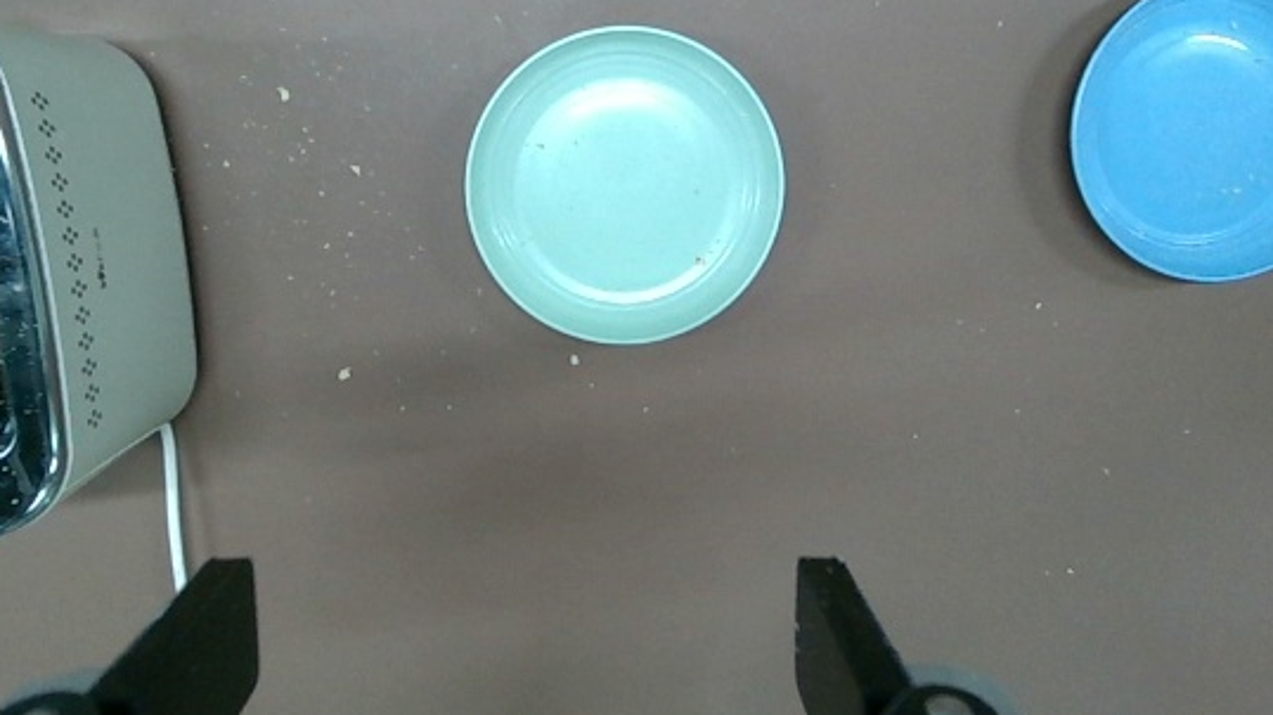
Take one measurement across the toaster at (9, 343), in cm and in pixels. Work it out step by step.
True span ≈ 23.8 cm
Edges: (9, 27), (9, 529)
Span in pixels = 529 - 27 = 502 px
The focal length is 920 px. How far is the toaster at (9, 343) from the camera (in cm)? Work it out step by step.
Distance from the camera = focal length · true span / span in pixels = 920 · 23.8 / 502 = 43.6 cm
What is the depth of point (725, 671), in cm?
63.6
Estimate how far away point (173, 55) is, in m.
0.576
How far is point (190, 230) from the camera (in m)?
0.589
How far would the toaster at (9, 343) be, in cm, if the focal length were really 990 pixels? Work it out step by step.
Distance from the camera = focal length · true span / span in pixels = 990 · 23.8 / 502 = 46.9 cm
